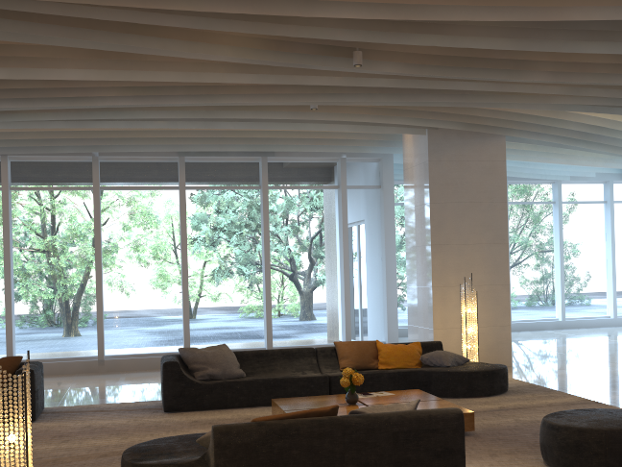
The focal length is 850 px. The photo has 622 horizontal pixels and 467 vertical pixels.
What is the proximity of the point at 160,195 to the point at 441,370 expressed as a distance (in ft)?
21.4

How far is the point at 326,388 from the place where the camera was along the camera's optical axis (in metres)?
9.78

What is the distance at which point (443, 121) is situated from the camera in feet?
39.3

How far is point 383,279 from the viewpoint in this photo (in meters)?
15.1

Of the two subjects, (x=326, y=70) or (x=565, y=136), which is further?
(x=565, y=136)

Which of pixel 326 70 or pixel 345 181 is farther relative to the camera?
pixel 345 181

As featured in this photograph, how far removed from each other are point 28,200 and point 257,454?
9.92m

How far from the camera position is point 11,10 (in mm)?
6922

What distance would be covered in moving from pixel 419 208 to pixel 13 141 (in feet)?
20.7

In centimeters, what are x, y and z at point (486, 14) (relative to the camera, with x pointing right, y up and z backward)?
(141, 175, -683)

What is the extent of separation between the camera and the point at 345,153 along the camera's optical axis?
14.9 meters

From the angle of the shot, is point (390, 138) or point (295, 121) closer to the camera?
point (295, 121)

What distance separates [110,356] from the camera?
1412 centimetres

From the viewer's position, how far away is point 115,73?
28.6ft

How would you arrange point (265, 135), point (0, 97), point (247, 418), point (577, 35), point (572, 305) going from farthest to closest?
1. point (572, 305)
2. point (265, 135)
3. point (0, 97)
4. point (247, 418)
5. point (577, 35)

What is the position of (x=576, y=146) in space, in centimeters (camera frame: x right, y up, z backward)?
(446, 146, -1413)

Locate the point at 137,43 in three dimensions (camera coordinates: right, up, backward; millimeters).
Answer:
(-1474, 1616, -7452)

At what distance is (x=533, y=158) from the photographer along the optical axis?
16.1m

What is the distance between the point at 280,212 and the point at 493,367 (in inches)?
233

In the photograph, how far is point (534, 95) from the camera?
10.3 m

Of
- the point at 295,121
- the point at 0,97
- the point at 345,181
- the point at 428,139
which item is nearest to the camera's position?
the point at 0,97

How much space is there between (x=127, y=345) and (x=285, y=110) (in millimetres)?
5469

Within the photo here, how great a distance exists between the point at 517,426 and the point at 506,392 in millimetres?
2172
